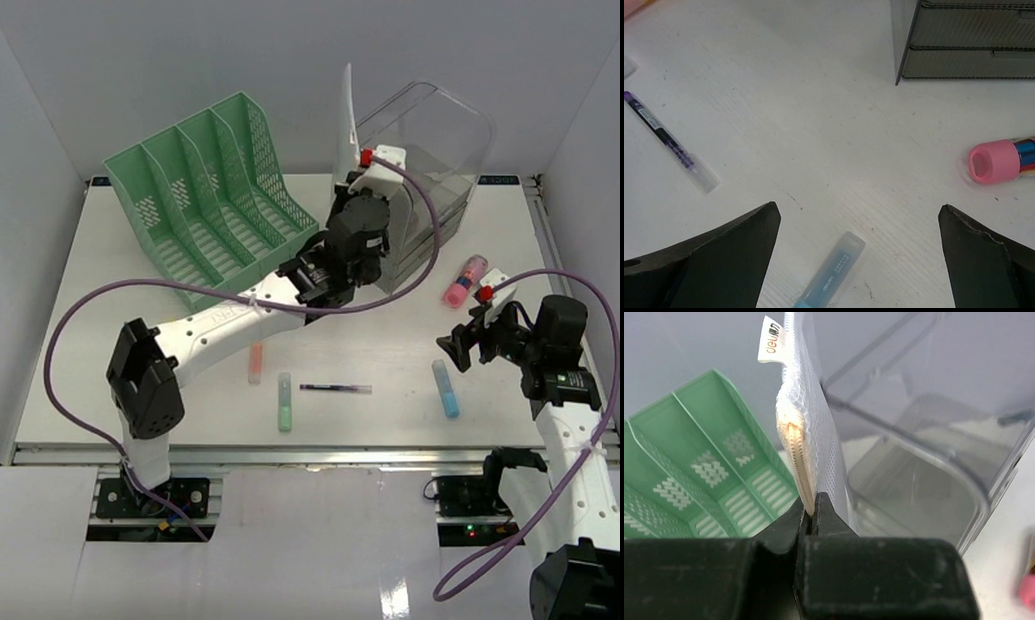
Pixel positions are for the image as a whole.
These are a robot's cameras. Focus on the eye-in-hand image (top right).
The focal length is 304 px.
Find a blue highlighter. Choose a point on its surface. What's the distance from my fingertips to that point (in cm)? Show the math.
Where the fingertips would meet: at (858, 212), depth ≈ 14.9 cm
Blue highlighter: at (818, 293), depth ≈ 26.5 cm
Forward = object depth - fingertip depth = 26.5 - 14.9 = 11.6 cm
Right of the fingertips ≈ -4.1 cm
Down from the fingertips ≈ 8.5 cm
Total distance = √(forward² + right² + down²) = √(11.6² + (-4.1)² + 8.5²) = 15.0 cm
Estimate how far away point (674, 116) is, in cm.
31.2
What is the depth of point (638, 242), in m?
0.28
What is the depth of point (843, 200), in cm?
30.2
